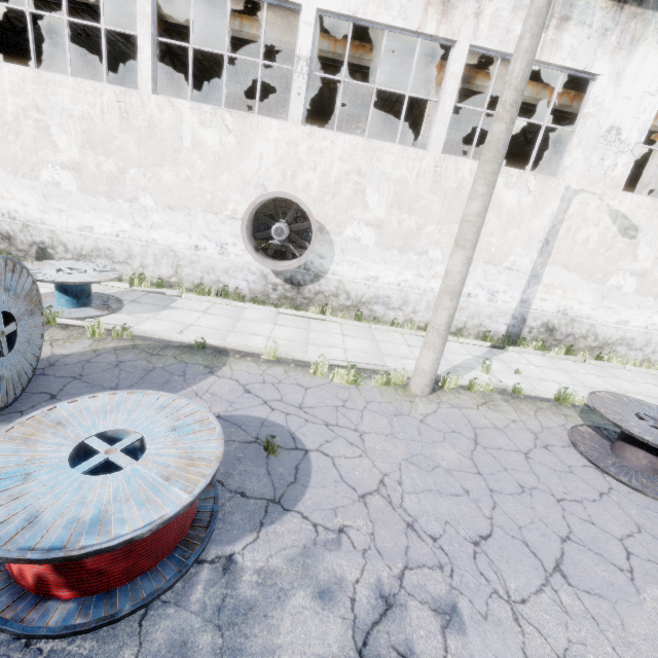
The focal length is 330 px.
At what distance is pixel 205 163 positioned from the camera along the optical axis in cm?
955

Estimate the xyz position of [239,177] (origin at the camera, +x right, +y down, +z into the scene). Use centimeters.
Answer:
(-265, -447, 969)

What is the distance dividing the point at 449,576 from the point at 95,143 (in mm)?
12596

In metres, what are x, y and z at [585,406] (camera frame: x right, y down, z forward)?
(6.26, 1.89, 8.02)

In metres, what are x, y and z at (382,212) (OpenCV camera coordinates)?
(1.66, -3.58, 10.09)

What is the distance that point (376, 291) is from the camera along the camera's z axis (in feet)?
36.0

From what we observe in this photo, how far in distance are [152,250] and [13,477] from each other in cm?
900

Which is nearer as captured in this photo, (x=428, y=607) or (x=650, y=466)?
(x=428, y=607)

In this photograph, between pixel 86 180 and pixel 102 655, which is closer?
pixel 102 655

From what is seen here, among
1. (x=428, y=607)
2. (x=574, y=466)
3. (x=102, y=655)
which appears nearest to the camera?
(x=102, y=655)

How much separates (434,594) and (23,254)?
13.7 meters

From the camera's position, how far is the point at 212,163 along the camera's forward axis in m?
9.55

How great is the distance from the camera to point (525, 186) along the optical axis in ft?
32.5

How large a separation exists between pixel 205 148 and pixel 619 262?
530 inches

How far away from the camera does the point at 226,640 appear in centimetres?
268

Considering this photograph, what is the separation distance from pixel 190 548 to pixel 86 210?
10.6 m

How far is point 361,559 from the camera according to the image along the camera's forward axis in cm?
349

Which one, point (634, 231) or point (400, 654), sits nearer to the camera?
point (400, 654)

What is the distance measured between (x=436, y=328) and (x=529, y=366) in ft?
17.5

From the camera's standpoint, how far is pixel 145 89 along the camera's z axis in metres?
8.90

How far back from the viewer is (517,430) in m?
6.46

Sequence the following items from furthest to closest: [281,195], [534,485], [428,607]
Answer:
[281,195], [534,485], [428,607]

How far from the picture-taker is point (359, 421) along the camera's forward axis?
5816 millimetres
